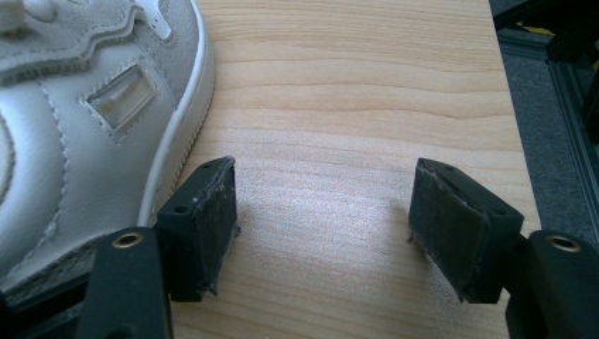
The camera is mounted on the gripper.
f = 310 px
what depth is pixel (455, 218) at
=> I'd say 7.3 cm.
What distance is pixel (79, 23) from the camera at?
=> Estimated at 7.3 cm.
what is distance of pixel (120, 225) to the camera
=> Roughly 7.7 cm.
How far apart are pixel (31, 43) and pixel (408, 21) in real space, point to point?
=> Around 15.4 cm.
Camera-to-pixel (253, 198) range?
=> About 11.0 cm from the camera.
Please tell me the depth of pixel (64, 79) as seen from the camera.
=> The camera is 6.5 cm from pixel (64, 79).
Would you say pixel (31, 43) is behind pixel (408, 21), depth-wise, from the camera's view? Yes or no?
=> no
